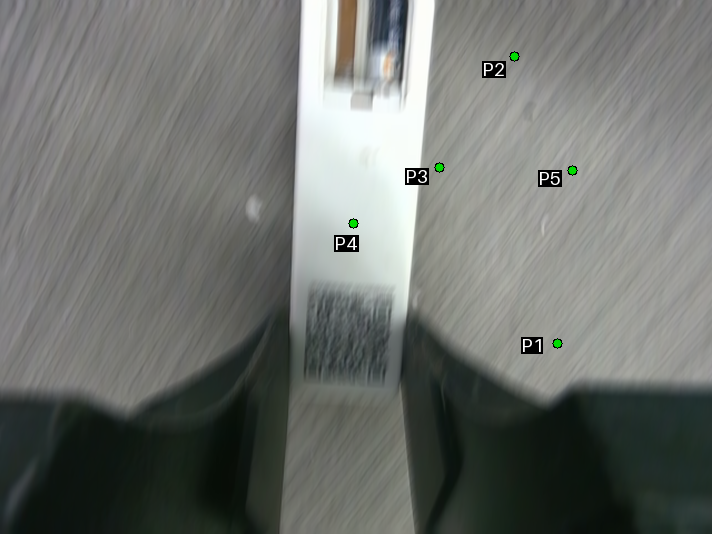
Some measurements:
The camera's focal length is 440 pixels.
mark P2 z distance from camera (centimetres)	13.5
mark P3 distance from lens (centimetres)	14.2
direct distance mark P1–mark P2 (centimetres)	9.7
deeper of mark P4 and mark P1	mark P1
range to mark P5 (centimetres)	14.2
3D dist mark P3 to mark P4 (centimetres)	3.8
